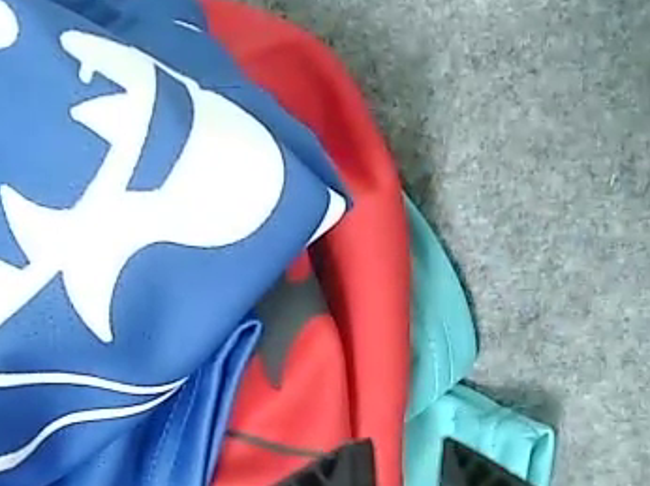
Operator: Does the gap between the lens and point <143, 481> exceed 21 inches?
(a) Yes
(b) No
Robot: (b)
Operator: How far away from the viewer does the piled blue shirt @ <32, 282> sit?
(a) 6.8 inches
(b) 14.2 inches
(c) 3.3 inches
Robot: (a)
Operator: Find the depth of point <519, 137>.
(a) 5.3 inches
(b) 10.0 inches
Robot: (b)
Operator: Please give distance of the piled blue shirt @ <32, 282> from point <89, 425>.
(a) 2.4 inches
(b) 3.4 inches
(c) 1.2 inches
(d) 1.7 inches
Robot: (d)
Operator: distance from point <519, 137> to point <374, 291>?
(a) 2.7 inches
(b) 1.8 inches
(c) 6.0 inches
(d) 4.0 inches
Robot: (a)
Operator: What's farther from the viewpoint: point <374, 291> or point <203, 179>?
(a) point <203, 179>
(b) point <374, 291>
Robot: (b)
Operator: Which is farther away in this picture, point <89, 425> or point <38, 64>?
(a) point <89, 425>
(b) point <38, 64>
Robot: (a)
Operator: If you stretched a string from point <209, 160> straight to point <38, 64>, how long would it be?
(a) 1.4 inches
(b) 0.6 inches
Robot: (a)
